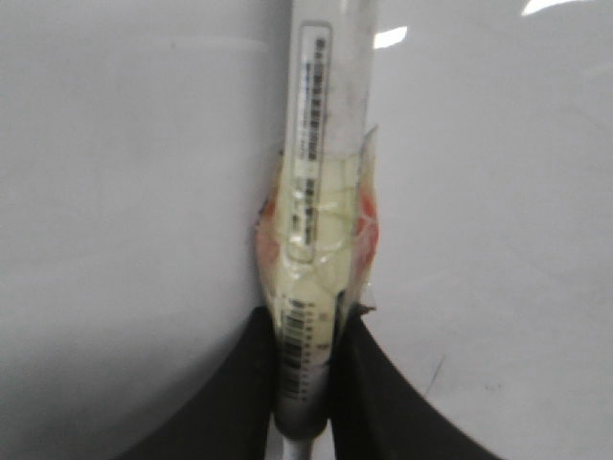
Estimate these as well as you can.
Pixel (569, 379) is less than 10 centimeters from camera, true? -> No
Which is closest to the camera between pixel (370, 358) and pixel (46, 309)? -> Pixel (370, 358)
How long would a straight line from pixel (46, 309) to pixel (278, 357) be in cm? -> About 5.6 centimeters
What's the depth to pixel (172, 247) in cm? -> About 11.1 centimeters
